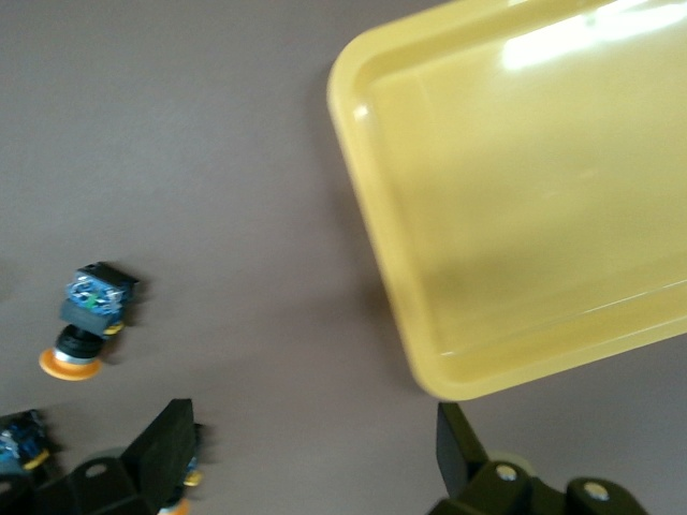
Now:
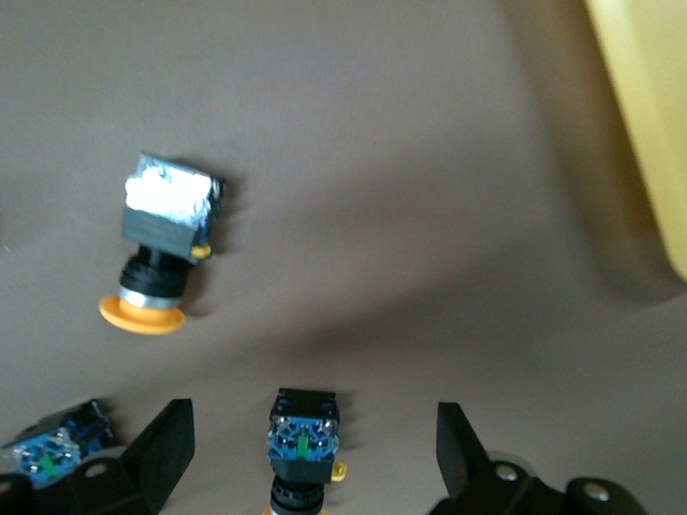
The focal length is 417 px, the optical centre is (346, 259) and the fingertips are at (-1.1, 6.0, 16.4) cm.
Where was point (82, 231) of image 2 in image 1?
[36, 300]
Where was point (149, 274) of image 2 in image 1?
[75, 343]
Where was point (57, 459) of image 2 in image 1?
[0, 450]
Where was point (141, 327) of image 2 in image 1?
[65, 376]
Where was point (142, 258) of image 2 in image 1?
[71, 332]
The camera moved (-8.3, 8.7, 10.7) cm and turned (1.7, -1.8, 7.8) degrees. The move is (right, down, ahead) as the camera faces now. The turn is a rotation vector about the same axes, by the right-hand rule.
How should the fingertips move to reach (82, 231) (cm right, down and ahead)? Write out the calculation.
In image 1: (36, 300)
Lens distortion: small
Without the rotation = (36, 300) rotated by (-1.7, 1.8, -7.8) degrees = (63, 352)
Disparity in y = 352 - 231 = 121 px
Pixels from centre = 352 - 259 = 93 px
Depth = (focal length * move down - pixels from centre * move ahead) / disparity = (417 * 8.7 - 93 * 10.7) / 121 = (3627.9 - 995.1) / 121 = 2632.8 / 121 = 21.8 cm
Right of the camera: about -14.0 cm
Down from the camera: about -1.5 cm
Offset = (right, down, depth) - fingertips = (-14.0, -1.5, 21.8) - (-1.1, 6.0, 16.4) = (-12.9, -7.5, 5.4) cm
Between the fingers? no
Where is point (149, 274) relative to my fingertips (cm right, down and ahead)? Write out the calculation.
In image 1: (75, 343)
Lens distortion: small
Without the rotation = (75, 343) rotated by (-1.7, 1.8, -7.8) degrees = (106, 389)
Disparity in y = 389 - 274 = 115 px
Pixels from centre = 389 - 259 = 130 px
Depth = (focal length * move down - pixels from centre * move ahead) / disparity = (417 * 8.7 - 130 * 10.7) / 115 = (3627.9 - 1391) / 115 = 2236.9 / 115 = 19.5 cm
Right of the camera = (x - centre x) * depth / focal length = (149 - 346) * 19.5 / 417 = -9.2 cm
Down from the camera = (y - centre y) * depth / focal length = (274 - 259) * 19.5 / 417 = 0.7 cm
Offset = (right, down, depth) - fingertips = (-9.2, 0.7, 19.5) - (-1.1, 6.0, 16.4) = (-8.1, -5.3, 3.1) cm
Between the fingers? no
